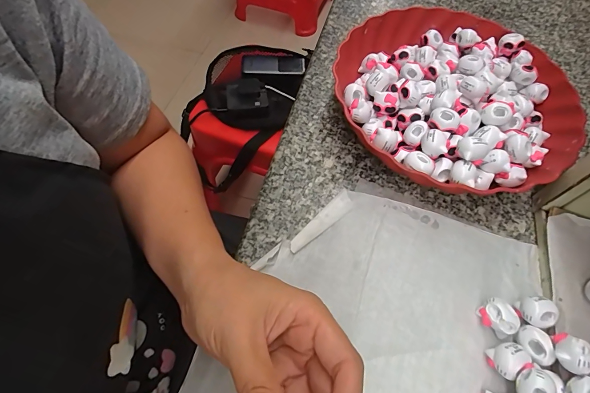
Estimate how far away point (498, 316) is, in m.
0.233
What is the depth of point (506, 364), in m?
0.217
